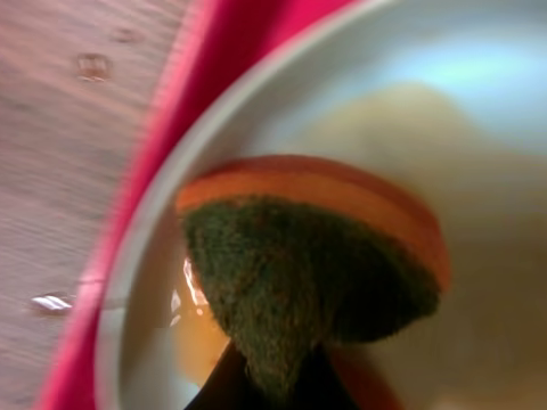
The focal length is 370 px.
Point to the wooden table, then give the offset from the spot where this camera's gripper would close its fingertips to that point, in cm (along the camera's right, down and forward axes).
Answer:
[5, 171], offset (-7.0, -4.3, 0.1)

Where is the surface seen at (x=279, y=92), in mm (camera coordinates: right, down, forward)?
(2, -28, 91)

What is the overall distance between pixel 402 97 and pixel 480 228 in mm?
41

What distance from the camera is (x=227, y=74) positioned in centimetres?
9.0

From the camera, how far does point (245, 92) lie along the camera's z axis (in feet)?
0.298

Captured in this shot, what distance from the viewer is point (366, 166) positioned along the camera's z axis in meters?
0.094

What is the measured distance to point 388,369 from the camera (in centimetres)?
10.4

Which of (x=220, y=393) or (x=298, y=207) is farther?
(x=298, y=207)

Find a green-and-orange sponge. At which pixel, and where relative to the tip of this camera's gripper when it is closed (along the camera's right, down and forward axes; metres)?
(311, 262), offset (0.008, -0.021, -0.013)

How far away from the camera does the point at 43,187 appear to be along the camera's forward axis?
0.318ft

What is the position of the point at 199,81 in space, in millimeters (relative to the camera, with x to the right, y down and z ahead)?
(-18, -30, 90)

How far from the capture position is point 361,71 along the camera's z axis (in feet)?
0.295

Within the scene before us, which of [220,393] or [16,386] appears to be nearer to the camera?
[220,393]

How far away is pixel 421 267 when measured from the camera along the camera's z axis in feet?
0.317

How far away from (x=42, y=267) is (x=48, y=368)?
0.032m

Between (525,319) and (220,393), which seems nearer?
(220,393)

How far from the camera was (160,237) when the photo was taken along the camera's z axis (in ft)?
0.320

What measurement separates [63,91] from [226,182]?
47 millimetres

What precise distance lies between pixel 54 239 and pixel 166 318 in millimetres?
37
